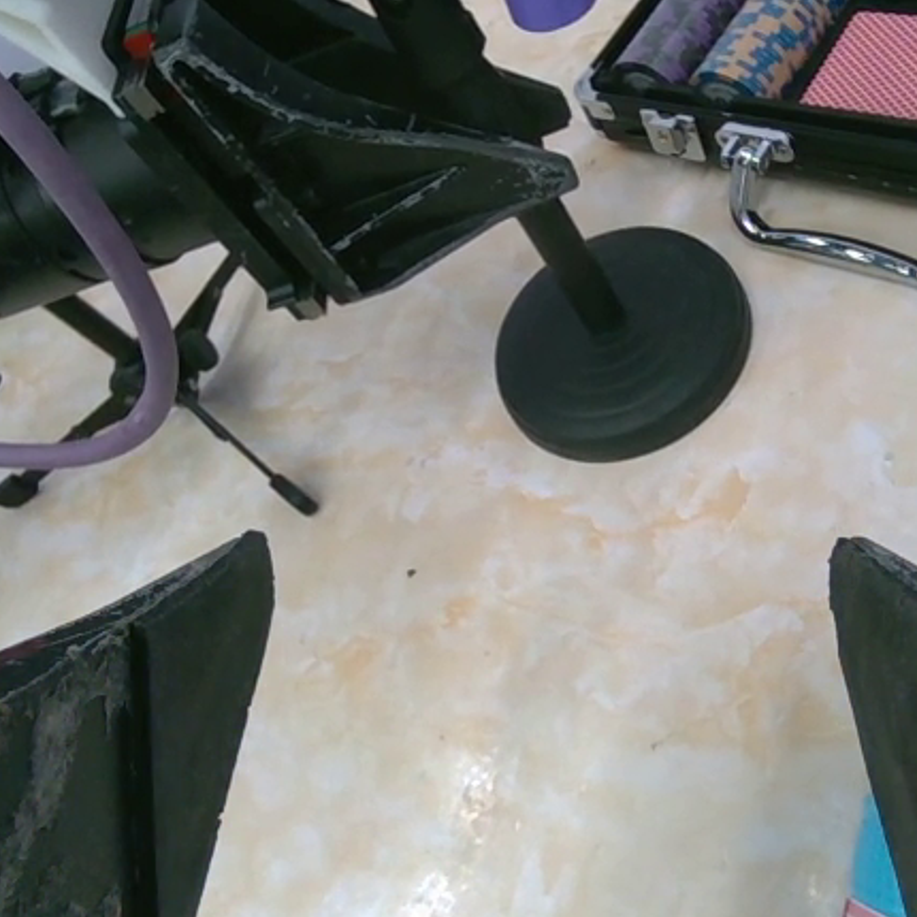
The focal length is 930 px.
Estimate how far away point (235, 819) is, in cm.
35.1
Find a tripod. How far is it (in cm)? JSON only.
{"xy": [205, 359], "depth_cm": 46.4}
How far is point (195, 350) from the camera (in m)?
0.459
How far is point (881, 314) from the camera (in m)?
0.352
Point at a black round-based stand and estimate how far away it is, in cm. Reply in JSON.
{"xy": [608, 391], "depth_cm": 36.6}
